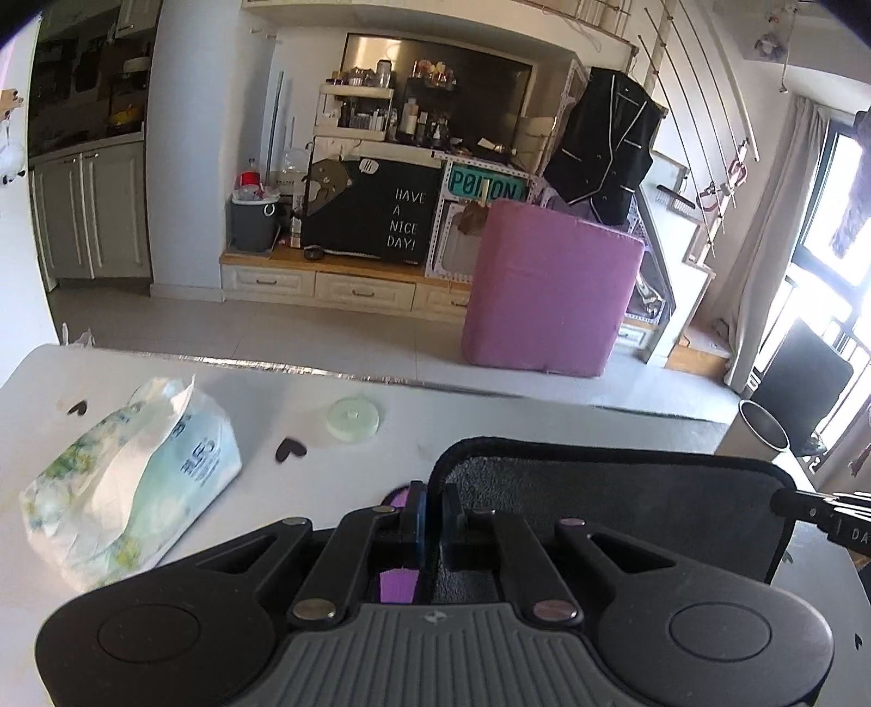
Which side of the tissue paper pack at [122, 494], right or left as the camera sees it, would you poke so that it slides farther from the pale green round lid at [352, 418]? right
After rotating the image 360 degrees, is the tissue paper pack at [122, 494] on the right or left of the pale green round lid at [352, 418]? left
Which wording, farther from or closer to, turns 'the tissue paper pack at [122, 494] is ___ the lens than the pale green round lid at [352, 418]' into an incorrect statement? farther from
